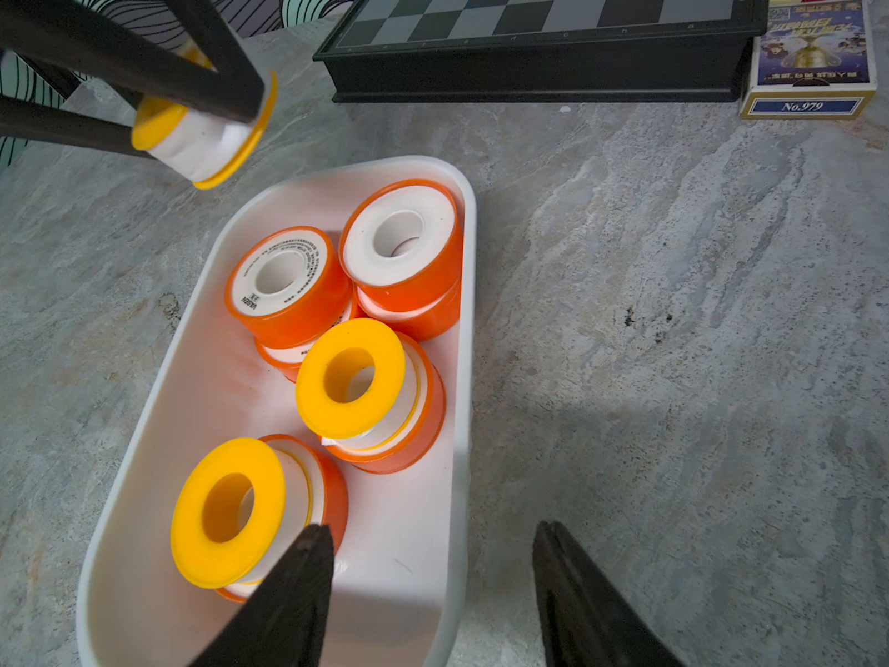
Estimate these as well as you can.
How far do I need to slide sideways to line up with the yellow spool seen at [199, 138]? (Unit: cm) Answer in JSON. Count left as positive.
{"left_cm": 9.1}
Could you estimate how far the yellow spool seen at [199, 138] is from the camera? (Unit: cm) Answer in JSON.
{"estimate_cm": 14.8}
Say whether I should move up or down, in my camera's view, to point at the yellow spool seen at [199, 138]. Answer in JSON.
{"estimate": "up"}
